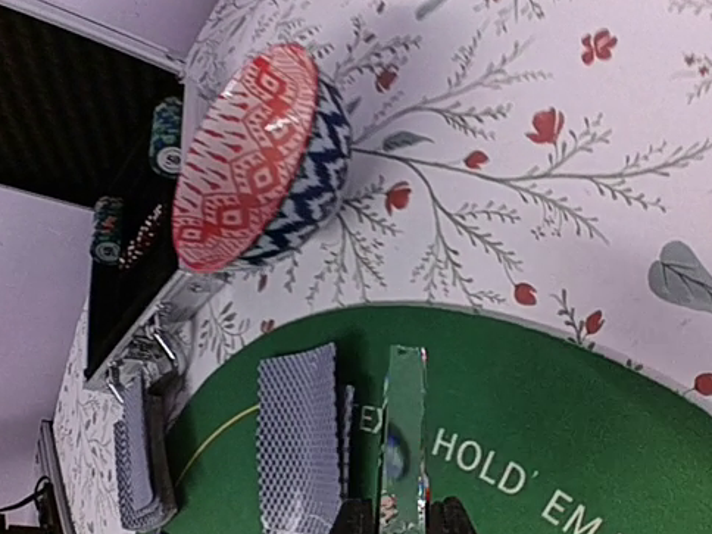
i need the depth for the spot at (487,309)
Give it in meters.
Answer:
0.175 m
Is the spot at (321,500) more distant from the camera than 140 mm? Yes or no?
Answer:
yes
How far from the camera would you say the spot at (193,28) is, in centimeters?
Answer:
57.8 cm
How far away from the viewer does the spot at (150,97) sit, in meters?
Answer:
0.419 m
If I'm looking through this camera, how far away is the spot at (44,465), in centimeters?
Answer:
60.2 cm
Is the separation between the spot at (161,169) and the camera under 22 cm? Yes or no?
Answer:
no
